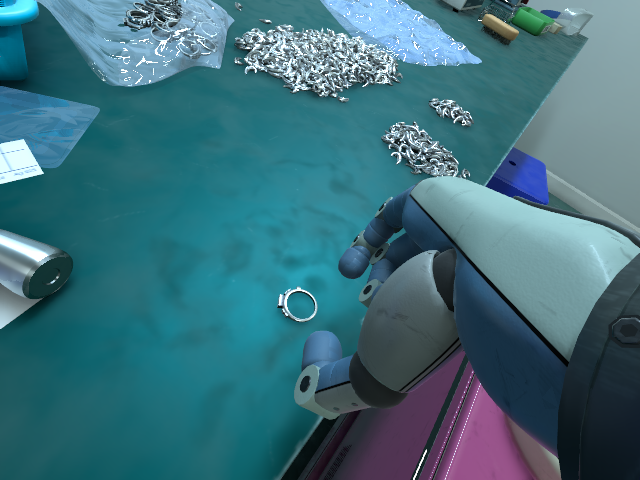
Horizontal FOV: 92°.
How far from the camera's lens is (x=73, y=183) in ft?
0.67

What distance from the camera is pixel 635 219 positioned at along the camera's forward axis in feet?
5.88

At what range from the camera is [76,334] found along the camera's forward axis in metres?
0.15

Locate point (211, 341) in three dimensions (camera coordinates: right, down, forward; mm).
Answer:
(-59, 55, 168)

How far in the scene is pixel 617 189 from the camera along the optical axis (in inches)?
69.84

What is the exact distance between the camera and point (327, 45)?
1.337 feet

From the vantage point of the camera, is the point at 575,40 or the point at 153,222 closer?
the point at 153,222

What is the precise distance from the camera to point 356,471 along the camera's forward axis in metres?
0.46

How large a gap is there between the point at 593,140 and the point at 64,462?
7.770 ft

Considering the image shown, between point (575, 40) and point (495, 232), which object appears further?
point (575, 40)

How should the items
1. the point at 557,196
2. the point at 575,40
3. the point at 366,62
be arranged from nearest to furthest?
1. the point at 366,62
2. the point at 575,40
3. the point at 557,196

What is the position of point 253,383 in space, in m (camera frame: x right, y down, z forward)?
(-0.034, 0.074, 0.162)

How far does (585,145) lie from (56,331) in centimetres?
236.2

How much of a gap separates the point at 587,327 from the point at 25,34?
432 millimetres

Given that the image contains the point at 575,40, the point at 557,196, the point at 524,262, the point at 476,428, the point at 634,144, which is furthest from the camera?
the point at 557,196

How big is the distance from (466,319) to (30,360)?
0.18 m

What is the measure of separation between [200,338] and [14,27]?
250 mm

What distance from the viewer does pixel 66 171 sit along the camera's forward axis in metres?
0.21

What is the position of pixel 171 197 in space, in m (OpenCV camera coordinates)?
(-0.104, -0.030, 0.218)

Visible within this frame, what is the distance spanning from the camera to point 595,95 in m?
1.63

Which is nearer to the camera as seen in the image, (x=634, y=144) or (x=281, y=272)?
(x=281, y=272)

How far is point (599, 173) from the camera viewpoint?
178.6 centimetres

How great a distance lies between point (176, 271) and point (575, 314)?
18.7 centimetres
